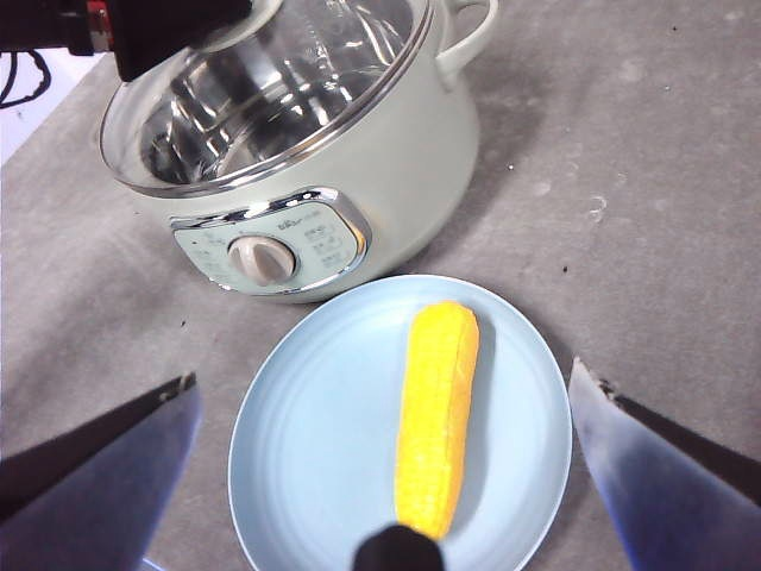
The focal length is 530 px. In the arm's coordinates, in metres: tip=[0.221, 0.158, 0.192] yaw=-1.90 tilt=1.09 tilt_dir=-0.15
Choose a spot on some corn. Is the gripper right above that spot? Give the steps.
Corn: pixel (438, 418)
Going straight down, the gripper lands at: (500, 552)
Error right in the picture ≈ -0.020 m
Error up in the picture ≈ 0.058 m
Picture right, in the arm's axes = (cos(yaw), sin(yaw)) = (cos(-1.90), sin(-1.90)) = (-0.323, -0.946)
Picture up, in the arm's axes = (-sin(yaw), cos(yaw)) = (0.946, -0.323)
Move = error right × picture right + error up × picture up = -0.020 × (-0.323, -0.946) + 0.058 × (0.946, -0.323) = (0.061, 0.000) m
Target = tip + move = (0.221, 0.158) + (0.061, 0.000) = (0.282, 0.158) m
Length of the move = √(0.061² + 0.000²) = 0.061 m
Lined up (within 0.02 m)? 0.061 ≥ 0.02, so no
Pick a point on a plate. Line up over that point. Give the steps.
Plate: pixel (297, 439)
Going straight down, the gripper lands at: (500, 552)
Error right in the picture ≈ -0.119 m
Error up in the picture ≈ 0.073 m
Picture right, in the arm's axes = (cos(yaw), sin(yaw)) = (cos(-1.90), sin(-1.90)) = (-0.323, -0.946)
Picture up, in the arm's axes = (-sin(yaw), cos(yaw)) = (0.946, -0.323)
Move = error right × picture right + error up × picture up = -0.119 × (-0.323, -0.946) + 0.073 × (0.946, -0.323) = (0.107, 0.089) m
Target = tip + move = (0.221, 0.158) + (0.107, 0.089) = (0.328, 0.247) m
Length of the move = √(0.107² + 0.089²) = 0.139 m
Lined up before moving (within 0.02 m)? 0.139 ≥ 0.02, so no
